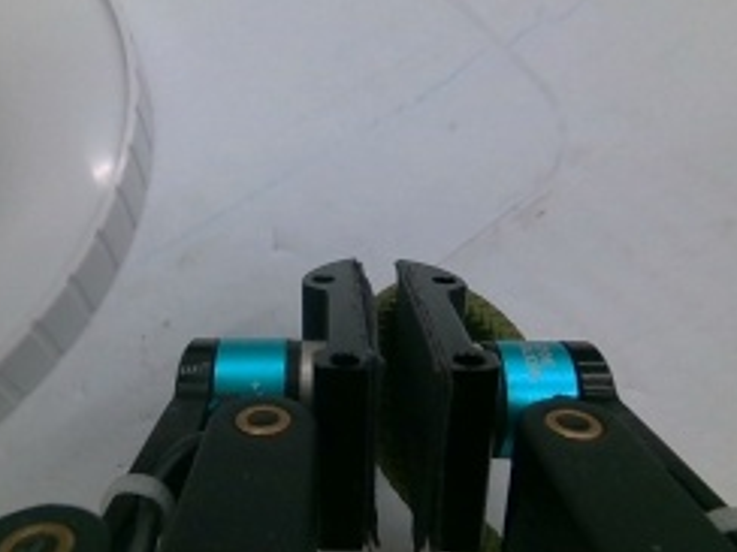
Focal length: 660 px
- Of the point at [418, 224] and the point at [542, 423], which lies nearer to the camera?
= point at [542, 423]
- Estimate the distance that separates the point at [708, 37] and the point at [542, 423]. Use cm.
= 16.2
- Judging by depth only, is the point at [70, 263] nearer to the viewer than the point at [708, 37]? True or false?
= True
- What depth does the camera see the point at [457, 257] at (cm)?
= 14.4
